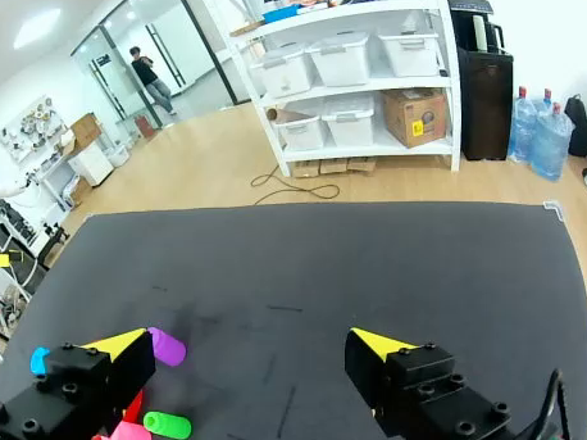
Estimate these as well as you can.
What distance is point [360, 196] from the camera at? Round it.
148 centimetres
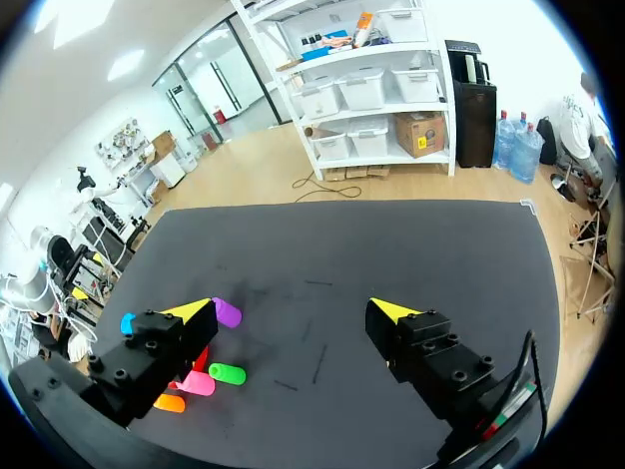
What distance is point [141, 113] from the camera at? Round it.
247 centimetres
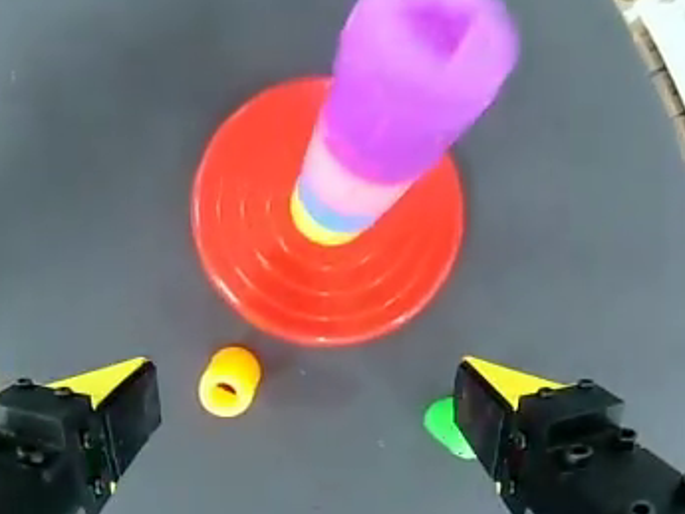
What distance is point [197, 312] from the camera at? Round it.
25 centimetres
